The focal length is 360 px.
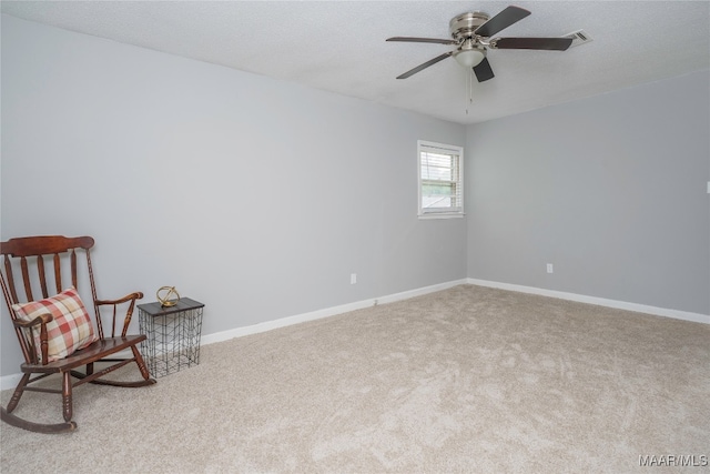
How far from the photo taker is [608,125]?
156 inches

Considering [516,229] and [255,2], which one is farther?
[516,229]

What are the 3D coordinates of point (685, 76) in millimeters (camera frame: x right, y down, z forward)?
(3163, -1542, 3434)

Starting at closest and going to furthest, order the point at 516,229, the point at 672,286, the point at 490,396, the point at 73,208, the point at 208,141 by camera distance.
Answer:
the point at 490,396 < the point at 73,208 < the point at 208,141 < the point at 672,286 < the point at 516,229

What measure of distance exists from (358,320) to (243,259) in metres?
1.30

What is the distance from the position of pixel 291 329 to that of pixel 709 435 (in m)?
2.85

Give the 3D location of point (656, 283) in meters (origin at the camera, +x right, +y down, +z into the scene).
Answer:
(3.12, 0.48, 3.71)

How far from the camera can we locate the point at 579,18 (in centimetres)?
234

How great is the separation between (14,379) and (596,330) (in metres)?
4.47

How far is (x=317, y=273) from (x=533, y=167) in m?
3.14

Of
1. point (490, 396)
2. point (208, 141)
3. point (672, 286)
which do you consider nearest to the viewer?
point (490, 396)

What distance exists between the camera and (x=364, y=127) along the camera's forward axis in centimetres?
408

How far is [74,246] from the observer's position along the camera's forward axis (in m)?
2.36

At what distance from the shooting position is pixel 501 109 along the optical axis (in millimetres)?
4531

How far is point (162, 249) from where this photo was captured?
111 inches

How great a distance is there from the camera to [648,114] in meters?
3.67

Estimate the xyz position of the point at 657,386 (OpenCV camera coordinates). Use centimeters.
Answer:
(185, 92, 220)

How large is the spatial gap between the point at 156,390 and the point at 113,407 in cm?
24

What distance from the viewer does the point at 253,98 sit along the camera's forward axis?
3234 mm

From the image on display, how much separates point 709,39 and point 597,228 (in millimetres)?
1988

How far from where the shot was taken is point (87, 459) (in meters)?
1.60

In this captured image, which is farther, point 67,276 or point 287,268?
point 287,268

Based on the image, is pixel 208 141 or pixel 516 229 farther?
pixel 516 229
